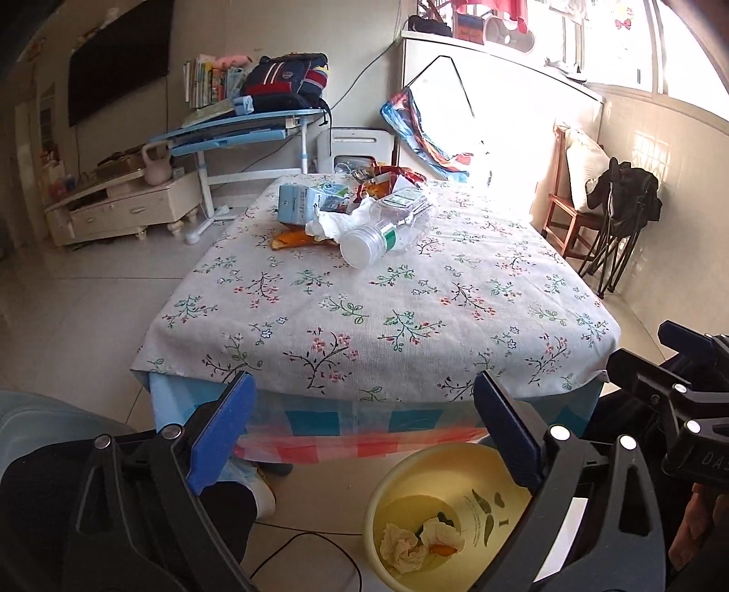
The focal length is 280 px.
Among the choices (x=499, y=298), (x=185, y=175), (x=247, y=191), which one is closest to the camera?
(x=499, y=298)

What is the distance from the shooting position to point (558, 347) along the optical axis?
20.9 centimetres

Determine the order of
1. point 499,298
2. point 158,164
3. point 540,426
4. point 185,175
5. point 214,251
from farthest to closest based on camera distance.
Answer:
1. point 185,175
2. point 158,164
3. point 214,251
4. point 499,298
5. point 540,426

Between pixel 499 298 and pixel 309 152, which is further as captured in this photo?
pixel 309 152

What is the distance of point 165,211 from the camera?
118.3 cm

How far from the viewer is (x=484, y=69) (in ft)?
2.962

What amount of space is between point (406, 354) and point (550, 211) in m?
1.577

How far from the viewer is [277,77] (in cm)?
81.9

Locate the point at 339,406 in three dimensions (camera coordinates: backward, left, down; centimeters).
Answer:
(-26.2, 2.4, 10.9)

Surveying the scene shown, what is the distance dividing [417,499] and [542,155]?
1597 millimetres

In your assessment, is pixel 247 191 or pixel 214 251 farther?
pixel 247 191

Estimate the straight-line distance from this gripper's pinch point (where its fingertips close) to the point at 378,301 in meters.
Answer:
0.128

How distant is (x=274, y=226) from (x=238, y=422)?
334 millimetres

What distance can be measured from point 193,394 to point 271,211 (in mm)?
306

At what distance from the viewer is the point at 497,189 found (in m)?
1.291

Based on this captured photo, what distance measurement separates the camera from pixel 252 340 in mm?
210

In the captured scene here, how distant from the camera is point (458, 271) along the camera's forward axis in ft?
0.987

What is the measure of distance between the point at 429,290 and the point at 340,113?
4.625 feet

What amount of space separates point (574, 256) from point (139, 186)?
7.990ft

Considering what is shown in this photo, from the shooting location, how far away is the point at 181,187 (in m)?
1.199

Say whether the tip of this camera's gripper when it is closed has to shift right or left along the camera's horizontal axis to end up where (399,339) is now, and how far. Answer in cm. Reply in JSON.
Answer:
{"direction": "right", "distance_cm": 2.8}

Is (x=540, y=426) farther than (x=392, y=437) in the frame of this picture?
No

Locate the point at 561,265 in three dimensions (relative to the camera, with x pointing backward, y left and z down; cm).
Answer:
(-31.7, -27.3, -4.2)

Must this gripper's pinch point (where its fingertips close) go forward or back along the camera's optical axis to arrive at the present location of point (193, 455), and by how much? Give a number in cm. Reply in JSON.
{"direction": "back", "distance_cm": 7.3}

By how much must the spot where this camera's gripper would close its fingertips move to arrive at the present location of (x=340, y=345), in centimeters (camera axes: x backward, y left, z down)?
(-8.1, 1.7, 0.3)

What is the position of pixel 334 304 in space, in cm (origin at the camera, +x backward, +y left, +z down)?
(-24.8, 2.6, 0.8)

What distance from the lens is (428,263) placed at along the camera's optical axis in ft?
1.024
